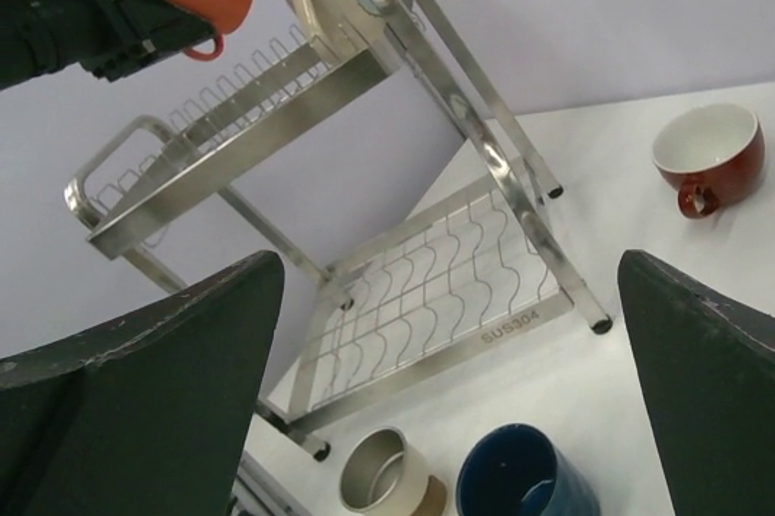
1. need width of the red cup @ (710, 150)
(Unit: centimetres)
10.1 centimetres
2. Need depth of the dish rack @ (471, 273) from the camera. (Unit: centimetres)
I'd say 71.3 centimetres.
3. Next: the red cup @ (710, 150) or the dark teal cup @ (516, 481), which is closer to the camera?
The dark teal cup is closer.
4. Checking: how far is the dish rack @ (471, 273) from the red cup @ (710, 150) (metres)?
0.316 metres
